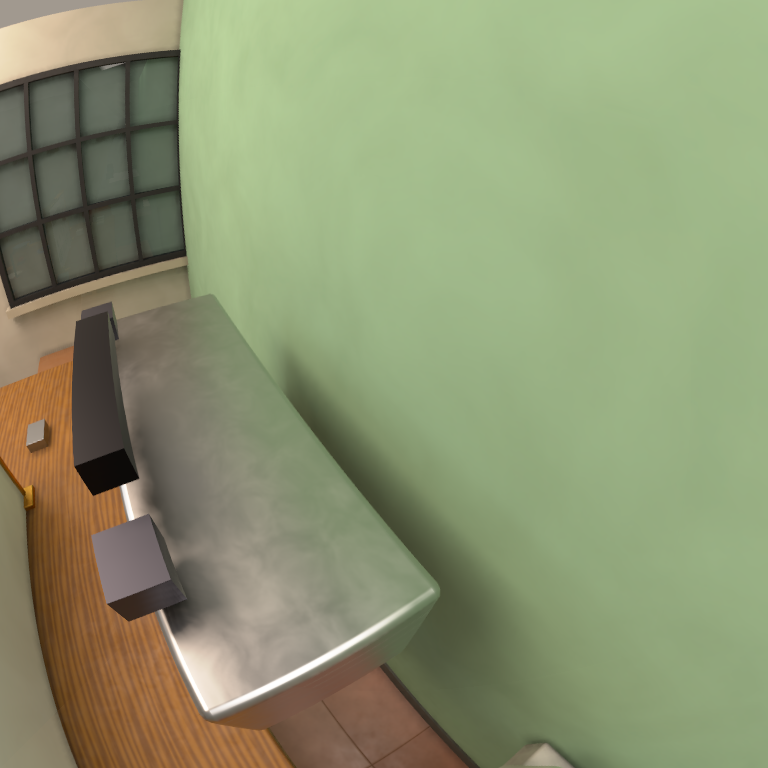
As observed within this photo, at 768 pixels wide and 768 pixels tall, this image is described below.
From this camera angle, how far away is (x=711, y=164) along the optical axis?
186mm

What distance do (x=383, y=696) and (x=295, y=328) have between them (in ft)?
4.851

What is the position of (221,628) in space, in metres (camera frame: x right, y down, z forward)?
(-0.166, 0.250, 0.322)

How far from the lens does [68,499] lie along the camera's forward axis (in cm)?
99.1

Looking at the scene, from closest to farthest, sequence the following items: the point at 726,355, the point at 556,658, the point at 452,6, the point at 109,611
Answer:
the point at 726,355 → the point at 452,6 → the point at 556,658 → the point at 109,611

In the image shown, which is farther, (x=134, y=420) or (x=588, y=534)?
(x=134, y=420)

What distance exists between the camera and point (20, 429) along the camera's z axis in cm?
116.1

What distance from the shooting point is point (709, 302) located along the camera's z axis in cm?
22.8

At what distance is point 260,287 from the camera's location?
104.4 cm

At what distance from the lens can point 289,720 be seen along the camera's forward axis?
1123mm

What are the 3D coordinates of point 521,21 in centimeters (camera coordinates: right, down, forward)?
(13.4, -35.4, 24.8)

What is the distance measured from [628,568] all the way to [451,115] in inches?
21.75

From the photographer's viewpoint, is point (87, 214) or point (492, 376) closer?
point (492, 376)

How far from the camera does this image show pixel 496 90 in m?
0.310

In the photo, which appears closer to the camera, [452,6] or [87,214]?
[452,6]

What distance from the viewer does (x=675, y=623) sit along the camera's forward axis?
0.986 feet

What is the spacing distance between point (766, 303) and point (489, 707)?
40.11 inches

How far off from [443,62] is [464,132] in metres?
0.098

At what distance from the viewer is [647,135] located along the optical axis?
0.218 meters

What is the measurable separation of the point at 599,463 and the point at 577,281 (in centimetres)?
18.7

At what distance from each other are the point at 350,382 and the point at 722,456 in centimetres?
63.1

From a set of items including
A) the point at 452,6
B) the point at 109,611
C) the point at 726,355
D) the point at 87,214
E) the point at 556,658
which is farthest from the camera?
the point at 87,214

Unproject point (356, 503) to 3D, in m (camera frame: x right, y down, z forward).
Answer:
(-0.034, 0.149, 0.473)
